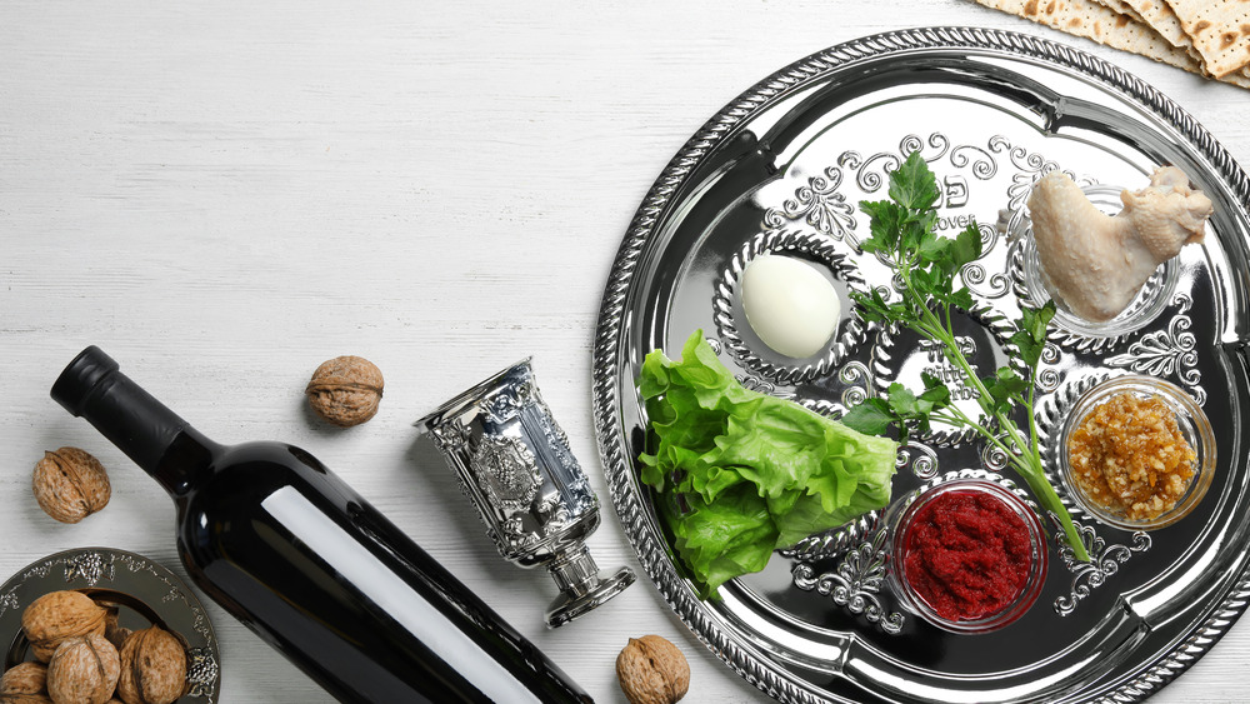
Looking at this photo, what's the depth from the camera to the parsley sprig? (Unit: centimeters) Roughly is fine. 53
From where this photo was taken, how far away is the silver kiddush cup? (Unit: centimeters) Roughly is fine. 50
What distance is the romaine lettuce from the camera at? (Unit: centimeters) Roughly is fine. 51
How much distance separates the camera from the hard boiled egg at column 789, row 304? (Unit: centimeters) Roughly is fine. 53
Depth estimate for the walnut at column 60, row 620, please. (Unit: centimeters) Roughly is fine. 51
